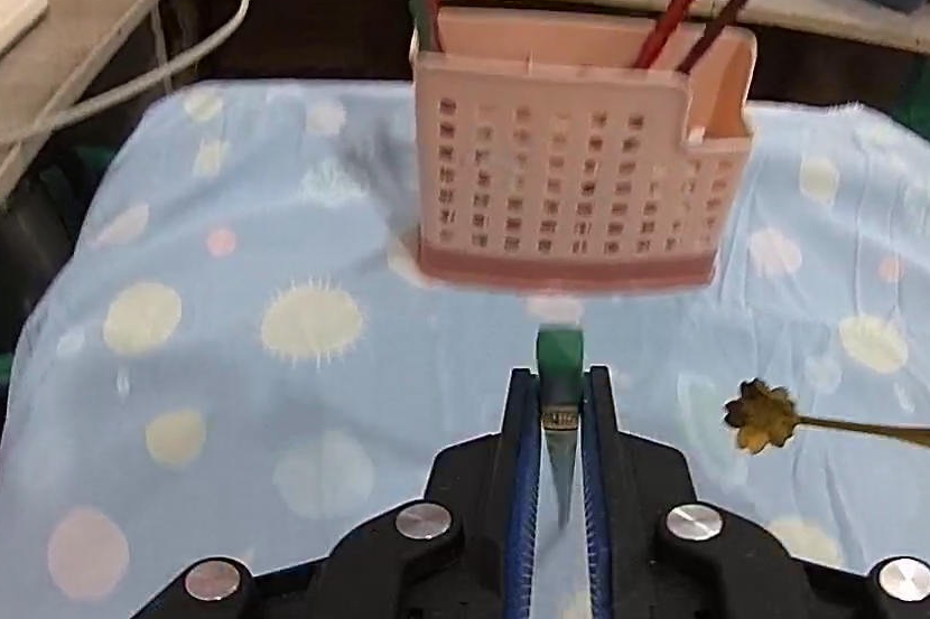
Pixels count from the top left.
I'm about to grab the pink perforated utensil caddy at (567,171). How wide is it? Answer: 17.9 centimetres
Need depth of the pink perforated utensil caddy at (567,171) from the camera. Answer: 36.0 centimetres
